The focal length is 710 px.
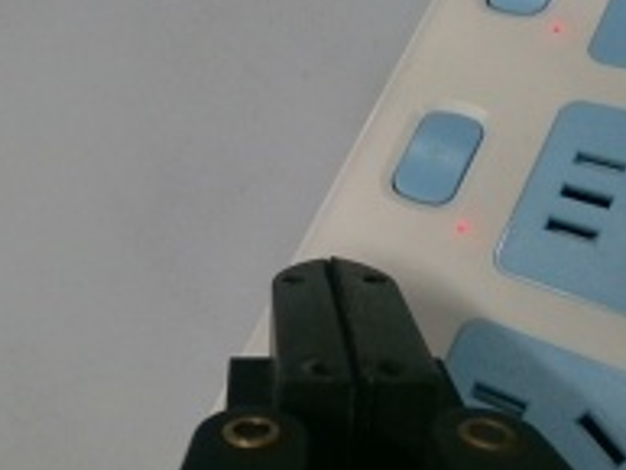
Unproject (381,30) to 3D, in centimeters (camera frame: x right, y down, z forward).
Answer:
(1.6, -5.0, 17.7)

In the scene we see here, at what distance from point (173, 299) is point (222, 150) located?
0.040 metres

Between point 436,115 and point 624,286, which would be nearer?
point 624,286

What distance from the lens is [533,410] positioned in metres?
0.103

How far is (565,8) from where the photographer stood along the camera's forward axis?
0.433 feet

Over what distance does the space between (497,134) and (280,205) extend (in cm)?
5.6

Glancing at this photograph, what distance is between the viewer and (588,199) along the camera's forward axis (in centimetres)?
11.5

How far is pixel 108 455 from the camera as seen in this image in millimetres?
147

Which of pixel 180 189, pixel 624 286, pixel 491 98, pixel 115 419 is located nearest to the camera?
pixel 624 286

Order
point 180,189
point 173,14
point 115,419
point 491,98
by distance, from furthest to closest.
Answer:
point 173,14 > point 180,189 > point 115,419 > point 491,98

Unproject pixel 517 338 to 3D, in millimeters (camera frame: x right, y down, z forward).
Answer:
(30, 16, 108)

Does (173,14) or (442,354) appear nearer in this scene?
(442,354)

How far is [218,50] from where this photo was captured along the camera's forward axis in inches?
7.46

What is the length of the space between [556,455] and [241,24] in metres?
0.151

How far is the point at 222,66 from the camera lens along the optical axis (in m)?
0.187

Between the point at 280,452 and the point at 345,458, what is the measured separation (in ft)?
0.038

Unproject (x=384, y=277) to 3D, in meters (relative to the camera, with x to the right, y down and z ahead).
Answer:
(0.011, 0.007, 0.113)

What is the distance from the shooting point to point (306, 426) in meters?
0.077

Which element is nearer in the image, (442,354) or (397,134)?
(442,354)

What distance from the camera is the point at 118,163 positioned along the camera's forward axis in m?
0.182

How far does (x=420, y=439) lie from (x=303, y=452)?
0.015m

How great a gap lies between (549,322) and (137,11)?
0.499 ft

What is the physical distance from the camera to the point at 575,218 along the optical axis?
114mm
